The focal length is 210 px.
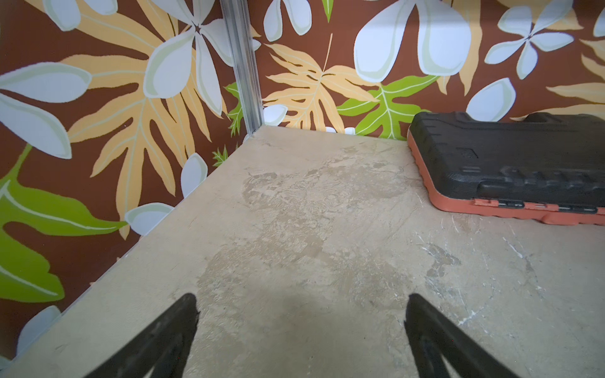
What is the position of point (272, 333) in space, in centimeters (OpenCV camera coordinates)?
(-2.6, 12.1, 18.7)

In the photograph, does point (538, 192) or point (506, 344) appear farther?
point (538, 192)

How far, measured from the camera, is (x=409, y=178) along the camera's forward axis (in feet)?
1.091

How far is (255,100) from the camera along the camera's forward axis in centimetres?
51.1

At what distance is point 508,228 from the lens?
254 mm

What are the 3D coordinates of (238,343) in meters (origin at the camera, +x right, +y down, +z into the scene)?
(-0.054, 0.127, 0.184)

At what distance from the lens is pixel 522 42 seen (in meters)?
0.320

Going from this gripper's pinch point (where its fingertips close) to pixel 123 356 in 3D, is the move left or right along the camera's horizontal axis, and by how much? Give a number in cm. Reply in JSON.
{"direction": "left", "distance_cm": 5.1}

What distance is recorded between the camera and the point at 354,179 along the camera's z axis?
0.339 meters

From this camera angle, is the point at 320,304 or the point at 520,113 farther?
the point at 520,113

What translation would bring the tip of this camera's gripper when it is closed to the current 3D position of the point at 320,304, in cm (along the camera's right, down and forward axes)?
(2.0, 5.5, 11.0)

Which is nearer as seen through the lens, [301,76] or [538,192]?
[538,192]

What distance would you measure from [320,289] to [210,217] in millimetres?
177

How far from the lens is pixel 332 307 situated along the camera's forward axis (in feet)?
0.658

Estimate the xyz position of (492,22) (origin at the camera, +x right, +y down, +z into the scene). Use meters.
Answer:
(0.289, -0.232, 0.320)

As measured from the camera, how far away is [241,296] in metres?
0.213

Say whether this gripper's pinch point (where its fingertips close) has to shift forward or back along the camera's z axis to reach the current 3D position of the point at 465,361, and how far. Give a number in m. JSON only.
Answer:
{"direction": "back", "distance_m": 0.032}

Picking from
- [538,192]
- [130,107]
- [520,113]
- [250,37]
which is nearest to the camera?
[538,192]

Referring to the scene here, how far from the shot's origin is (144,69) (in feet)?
0.957

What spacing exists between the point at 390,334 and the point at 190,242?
0.239 meters

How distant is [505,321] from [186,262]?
1.044ft

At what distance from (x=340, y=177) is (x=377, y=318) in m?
0.198

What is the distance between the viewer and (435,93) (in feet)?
1.296

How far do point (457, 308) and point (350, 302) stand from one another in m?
0.096

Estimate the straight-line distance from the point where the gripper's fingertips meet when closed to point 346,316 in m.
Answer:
0.125

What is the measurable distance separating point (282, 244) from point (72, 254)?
24.9 centimetres

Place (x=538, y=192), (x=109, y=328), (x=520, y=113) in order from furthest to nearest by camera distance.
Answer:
(x=520, y=113)
(x=538, y=192)
(x=109, y=328)
